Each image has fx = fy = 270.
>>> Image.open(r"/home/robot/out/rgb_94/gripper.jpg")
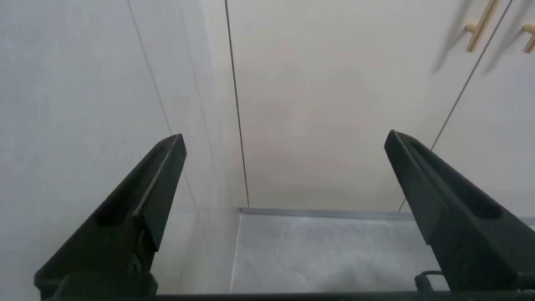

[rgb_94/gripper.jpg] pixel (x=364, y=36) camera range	39.0 centimeters
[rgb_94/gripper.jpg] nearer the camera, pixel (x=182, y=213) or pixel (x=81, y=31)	Pixel (x=81, y=31)
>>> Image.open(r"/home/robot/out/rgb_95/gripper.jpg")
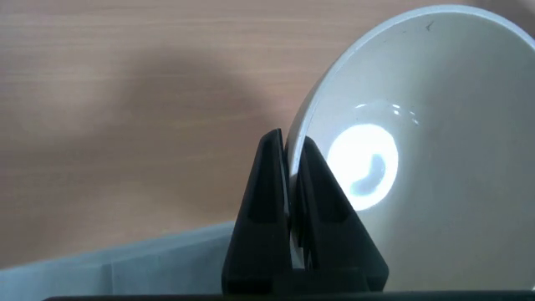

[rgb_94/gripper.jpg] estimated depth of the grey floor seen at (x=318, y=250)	74.9 centimeters
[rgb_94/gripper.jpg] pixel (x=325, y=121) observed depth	50.6 centimeters
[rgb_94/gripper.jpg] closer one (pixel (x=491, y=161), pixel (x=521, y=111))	Pixel (x=521, y=111)
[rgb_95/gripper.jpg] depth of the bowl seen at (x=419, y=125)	16.2 centimeters
